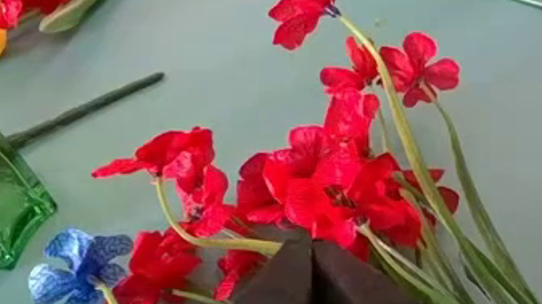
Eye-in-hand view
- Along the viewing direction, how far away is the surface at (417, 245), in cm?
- About 17.0 centimeters from the camera.
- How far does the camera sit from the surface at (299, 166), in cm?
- It's roughly 15.9 centimeters from the lens.
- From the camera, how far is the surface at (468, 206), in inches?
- It's roughly 8.5 inches from the lens.
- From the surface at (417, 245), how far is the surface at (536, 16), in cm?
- Close to 20.4 centimeters.
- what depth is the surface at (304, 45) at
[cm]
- Approximately 30.0 centimeters.
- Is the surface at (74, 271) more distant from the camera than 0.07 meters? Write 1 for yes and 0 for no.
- 1
